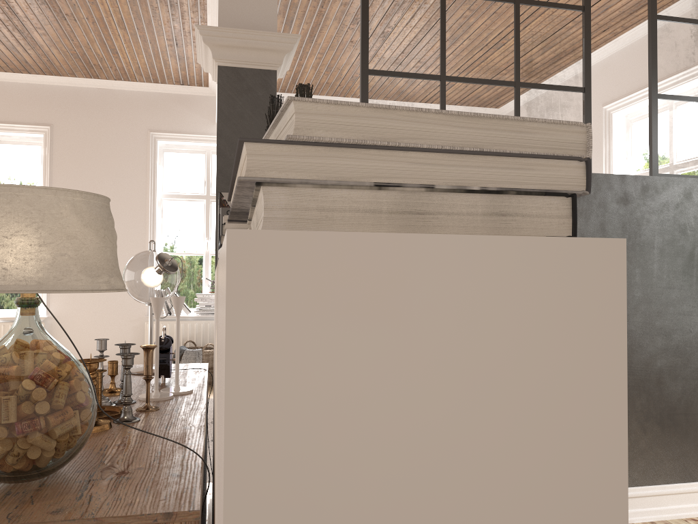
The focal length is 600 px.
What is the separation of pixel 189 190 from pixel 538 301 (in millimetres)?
6614

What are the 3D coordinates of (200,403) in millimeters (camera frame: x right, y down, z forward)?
(-364, 346, 1477)

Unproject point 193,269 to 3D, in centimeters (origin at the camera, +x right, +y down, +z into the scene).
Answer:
(-171, 8, 662)

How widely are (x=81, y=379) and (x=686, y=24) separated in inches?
124

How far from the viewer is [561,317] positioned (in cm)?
34

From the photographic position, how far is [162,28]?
4936mm

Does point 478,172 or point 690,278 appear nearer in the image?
point 478,172

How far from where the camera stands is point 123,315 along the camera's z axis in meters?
6.25

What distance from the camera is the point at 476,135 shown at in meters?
0.36

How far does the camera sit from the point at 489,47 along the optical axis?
269cm

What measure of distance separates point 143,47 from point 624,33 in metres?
4.09

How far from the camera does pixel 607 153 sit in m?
5.31

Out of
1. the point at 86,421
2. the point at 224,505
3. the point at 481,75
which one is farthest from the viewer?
the point at 481,75

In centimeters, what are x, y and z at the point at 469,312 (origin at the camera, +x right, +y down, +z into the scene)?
(7, 3, 33)

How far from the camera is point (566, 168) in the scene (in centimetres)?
37

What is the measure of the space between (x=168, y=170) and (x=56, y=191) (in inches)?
236

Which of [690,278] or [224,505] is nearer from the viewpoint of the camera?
[224,505]

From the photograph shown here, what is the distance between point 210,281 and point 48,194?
5.74 meters

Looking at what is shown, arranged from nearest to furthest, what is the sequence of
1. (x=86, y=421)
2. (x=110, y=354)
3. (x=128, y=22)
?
(x=86, y=421) < (x=128, y=22) < (x=110, y=354)

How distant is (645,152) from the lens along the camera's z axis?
511 centimetres

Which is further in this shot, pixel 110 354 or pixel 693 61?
pixel 110 354

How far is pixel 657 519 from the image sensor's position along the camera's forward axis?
105 inches

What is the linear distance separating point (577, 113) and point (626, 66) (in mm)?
2780
